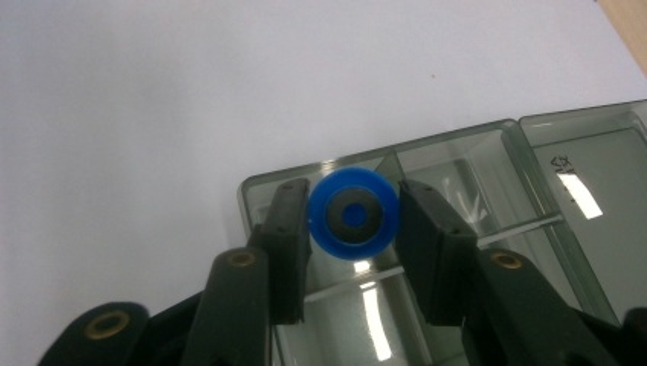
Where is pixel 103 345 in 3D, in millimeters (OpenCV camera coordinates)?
(-33, 25, 50)

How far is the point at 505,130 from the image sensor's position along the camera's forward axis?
0.159 metres

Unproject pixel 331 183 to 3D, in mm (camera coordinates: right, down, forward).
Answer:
(2, 0, 86)

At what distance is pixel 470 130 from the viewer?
0.500ft

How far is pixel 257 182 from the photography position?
0.418ft

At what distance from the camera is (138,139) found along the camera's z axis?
0.550 feet

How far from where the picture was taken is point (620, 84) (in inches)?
9.21

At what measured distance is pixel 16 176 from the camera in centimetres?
15.3

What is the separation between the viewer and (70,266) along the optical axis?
145mm

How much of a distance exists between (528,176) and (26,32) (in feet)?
0.879

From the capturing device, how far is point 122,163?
0.533 ft

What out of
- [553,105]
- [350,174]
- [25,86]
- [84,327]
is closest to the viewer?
[84,327]

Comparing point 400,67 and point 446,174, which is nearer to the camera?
point 446,174

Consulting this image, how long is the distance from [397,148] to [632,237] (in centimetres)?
16.1

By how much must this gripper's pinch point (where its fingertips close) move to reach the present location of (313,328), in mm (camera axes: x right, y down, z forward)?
(-13, 60, 39)

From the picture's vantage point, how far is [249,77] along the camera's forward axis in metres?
0.189

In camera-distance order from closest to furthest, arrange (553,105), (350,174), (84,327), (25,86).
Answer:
(84,327), (350,174), (25,86), (553,105)

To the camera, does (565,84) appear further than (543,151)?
Yes

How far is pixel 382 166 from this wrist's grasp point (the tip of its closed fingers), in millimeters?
39

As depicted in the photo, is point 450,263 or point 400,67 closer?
point 450,263

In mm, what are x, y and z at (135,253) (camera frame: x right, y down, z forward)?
(-85, 32, 150)

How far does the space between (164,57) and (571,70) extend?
0.267 metres

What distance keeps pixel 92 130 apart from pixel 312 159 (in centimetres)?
11.2

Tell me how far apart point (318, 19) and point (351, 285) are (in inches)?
6.44

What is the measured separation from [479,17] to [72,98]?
0.851 ft

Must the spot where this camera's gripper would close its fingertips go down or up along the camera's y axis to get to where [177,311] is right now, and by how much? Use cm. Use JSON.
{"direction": "down", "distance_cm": 1.8}

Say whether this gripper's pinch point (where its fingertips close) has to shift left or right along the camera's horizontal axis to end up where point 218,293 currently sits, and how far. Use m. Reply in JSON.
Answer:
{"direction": "left", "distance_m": 0.027}
